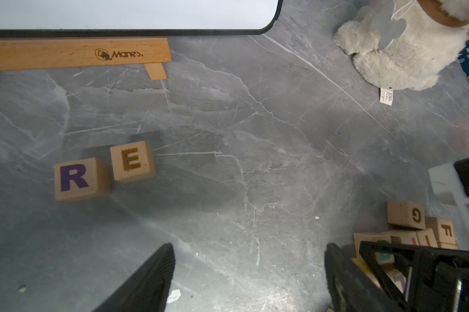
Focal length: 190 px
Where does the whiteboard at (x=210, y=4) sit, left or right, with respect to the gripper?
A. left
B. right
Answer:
A.
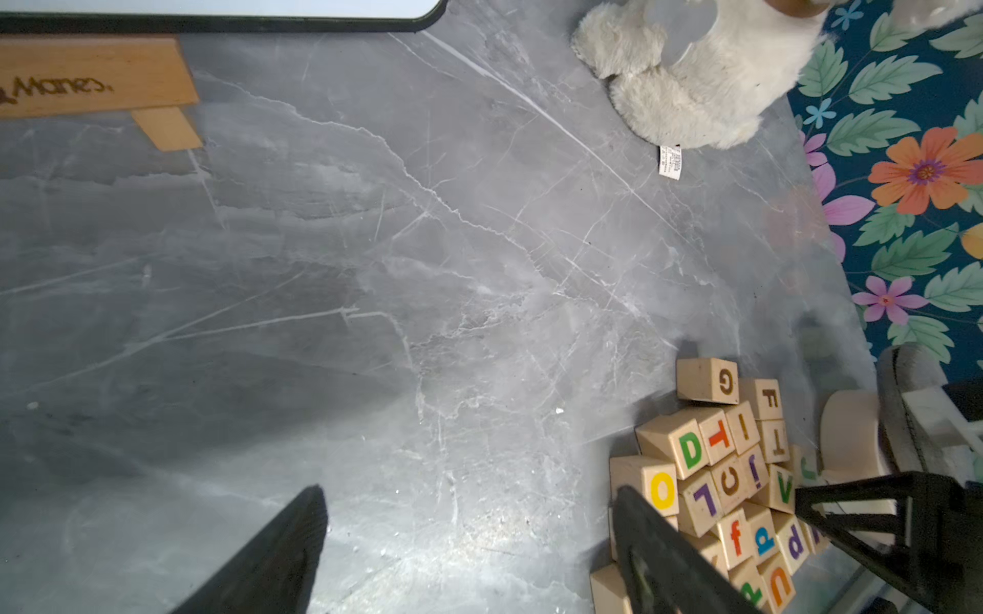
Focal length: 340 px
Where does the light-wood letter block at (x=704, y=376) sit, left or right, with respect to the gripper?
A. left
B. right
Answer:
B.
